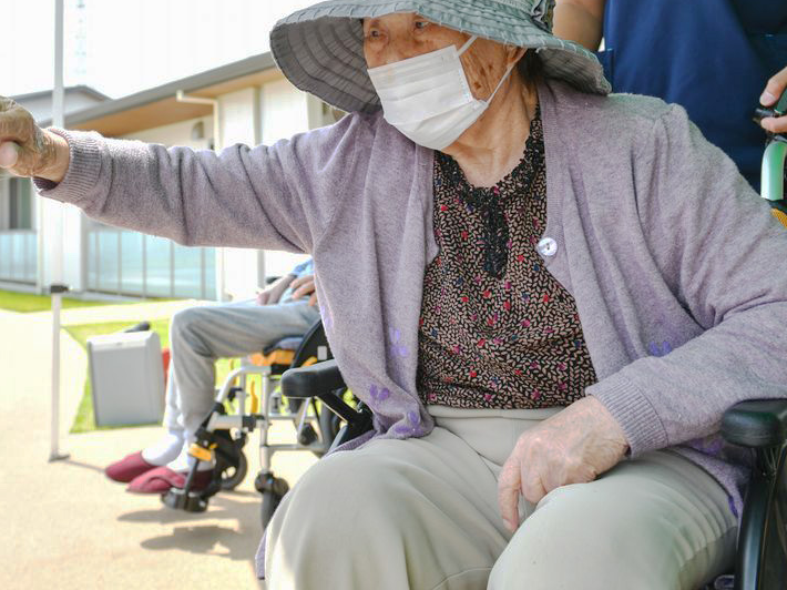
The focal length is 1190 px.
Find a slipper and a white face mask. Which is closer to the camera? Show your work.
Slipper: pixel (166, 481), depth ≈ 294.2 cm
White face mask: pixel (430, 95), depth ≈ 125.9 cm
Depths: 125.9 < 294.2
Answer: white face mask
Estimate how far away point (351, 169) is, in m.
1.359
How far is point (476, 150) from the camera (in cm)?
131.9
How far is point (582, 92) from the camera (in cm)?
131.1
